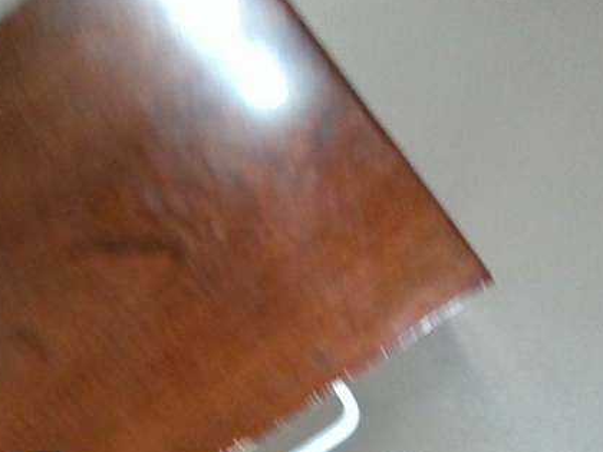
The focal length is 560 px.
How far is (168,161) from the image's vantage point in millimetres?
275

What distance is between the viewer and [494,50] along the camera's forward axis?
0.484 m

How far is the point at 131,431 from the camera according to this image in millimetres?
266

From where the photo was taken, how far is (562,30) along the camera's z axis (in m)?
0.483

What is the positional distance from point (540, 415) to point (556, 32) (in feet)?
1.031

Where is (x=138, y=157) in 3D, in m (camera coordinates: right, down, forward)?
(-0.082, -0.034, 0.276)

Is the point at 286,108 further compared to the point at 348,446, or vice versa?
the point at 348,446

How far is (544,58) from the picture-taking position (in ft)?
1.581

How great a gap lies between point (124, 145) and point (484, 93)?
32.2 centimetres

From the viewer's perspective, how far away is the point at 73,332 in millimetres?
271

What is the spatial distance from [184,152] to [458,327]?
0.973ft

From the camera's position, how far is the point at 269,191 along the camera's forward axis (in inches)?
10.70

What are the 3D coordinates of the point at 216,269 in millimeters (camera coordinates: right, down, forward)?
(-42, 21, 270)

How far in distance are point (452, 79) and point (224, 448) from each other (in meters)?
0.358

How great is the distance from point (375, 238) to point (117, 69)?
0.154 meters

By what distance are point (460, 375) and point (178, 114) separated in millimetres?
325

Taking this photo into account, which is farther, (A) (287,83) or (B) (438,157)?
(B) (438,157)

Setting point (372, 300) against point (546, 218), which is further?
point (546, 218)

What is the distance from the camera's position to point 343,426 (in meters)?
0.466

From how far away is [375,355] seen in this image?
10.40 inches

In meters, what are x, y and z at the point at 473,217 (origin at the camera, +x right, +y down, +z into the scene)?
(0.141, -0.006, 0.475)
